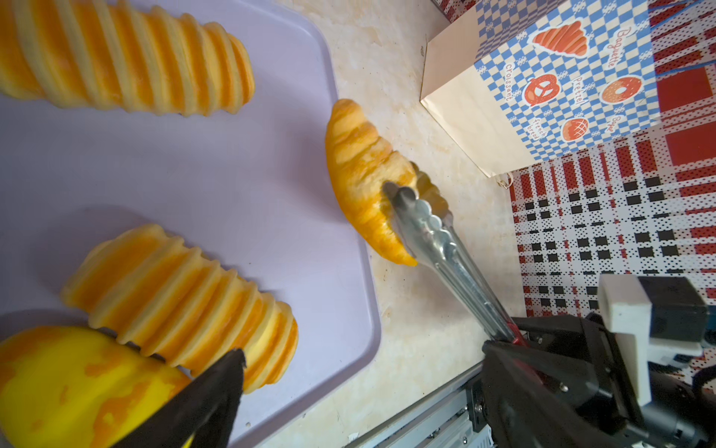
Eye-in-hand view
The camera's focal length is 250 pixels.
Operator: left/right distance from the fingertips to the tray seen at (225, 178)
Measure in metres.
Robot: 0.118 metres left
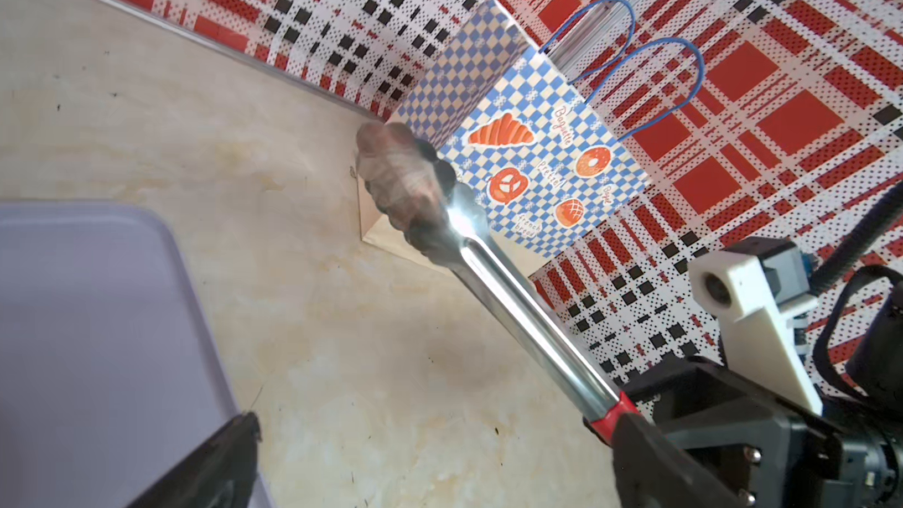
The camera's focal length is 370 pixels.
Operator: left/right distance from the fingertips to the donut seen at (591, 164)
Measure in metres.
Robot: 0.195 metres right
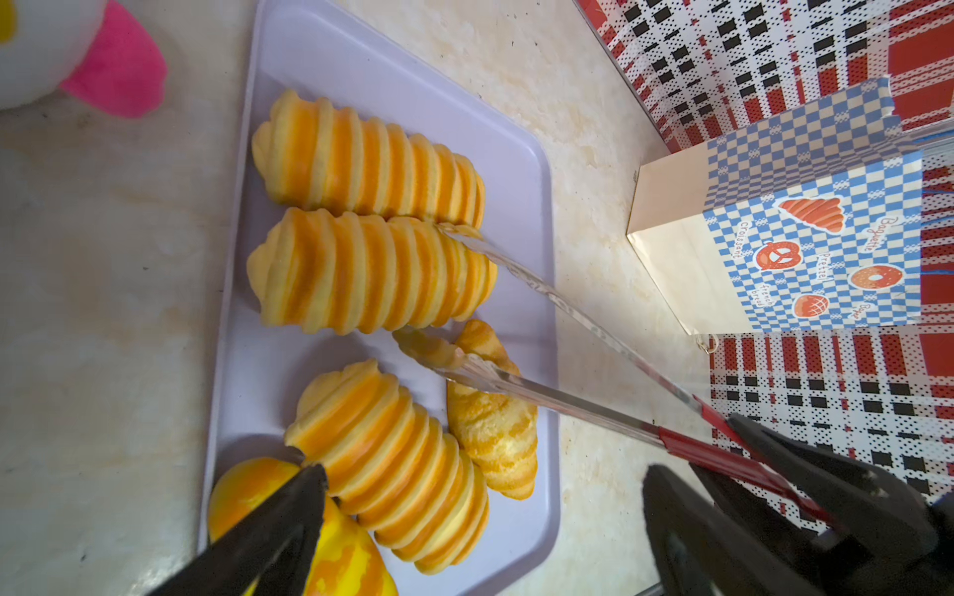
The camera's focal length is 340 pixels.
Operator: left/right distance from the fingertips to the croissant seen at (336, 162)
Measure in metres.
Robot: 0.075 metres left
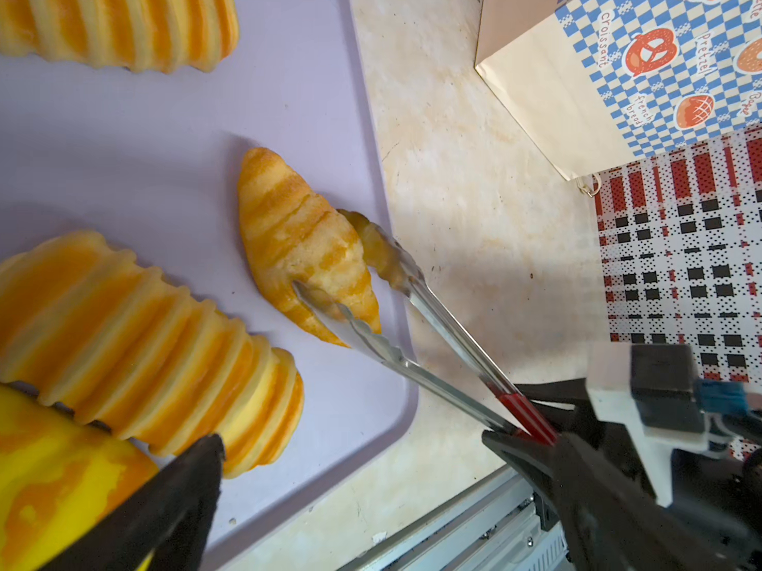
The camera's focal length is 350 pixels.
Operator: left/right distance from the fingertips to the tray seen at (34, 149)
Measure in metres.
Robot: 0.161 metres left
